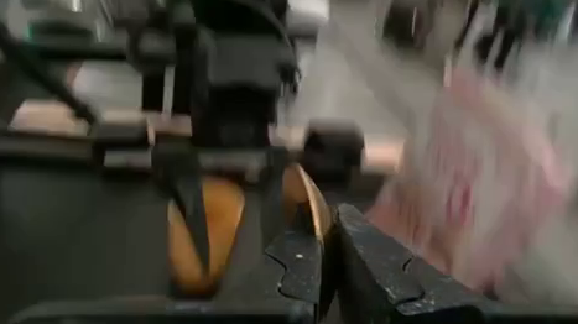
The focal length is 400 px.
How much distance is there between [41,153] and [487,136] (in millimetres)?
640

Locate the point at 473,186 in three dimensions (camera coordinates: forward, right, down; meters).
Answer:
(0.399, 0.184, 0.024)

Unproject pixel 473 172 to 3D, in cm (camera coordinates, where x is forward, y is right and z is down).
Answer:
(40.5, 18.7, 1.0)

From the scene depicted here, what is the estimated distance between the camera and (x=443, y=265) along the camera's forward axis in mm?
410

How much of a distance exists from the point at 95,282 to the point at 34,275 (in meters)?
0.069

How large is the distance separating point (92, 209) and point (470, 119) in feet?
1.681

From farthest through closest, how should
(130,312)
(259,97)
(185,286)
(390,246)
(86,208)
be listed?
(86,208) → (185,286) → (259,97) → (390,246) → (130,312)

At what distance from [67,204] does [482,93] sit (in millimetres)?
559

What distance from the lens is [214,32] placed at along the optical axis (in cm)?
28.8

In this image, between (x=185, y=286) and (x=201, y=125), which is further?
(x=185, y=286)

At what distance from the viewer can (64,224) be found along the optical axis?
1.770 ft

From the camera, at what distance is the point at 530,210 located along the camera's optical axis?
12.93 inches

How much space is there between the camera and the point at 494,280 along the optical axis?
349mm

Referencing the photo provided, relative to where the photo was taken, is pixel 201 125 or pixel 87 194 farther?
pixel 87 194

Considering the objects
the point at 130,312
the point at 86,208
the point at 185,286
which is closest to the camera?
the point at 130,312

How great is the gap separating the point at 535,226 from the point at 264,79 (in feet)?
0.811

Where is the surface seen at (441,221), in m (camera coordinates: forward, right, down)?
(0.430, 0.164, 0.064)

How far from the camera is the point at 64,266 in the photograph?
0.481 meters

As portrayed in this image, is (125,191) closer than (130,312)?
No

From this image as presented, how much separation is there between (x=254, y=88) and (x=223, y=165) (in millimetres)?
61

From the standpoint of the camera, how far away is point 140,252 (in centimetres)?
52.7

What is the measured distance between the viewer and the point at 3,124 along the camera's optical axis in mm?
679

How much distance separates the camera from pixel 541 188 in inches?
12.74
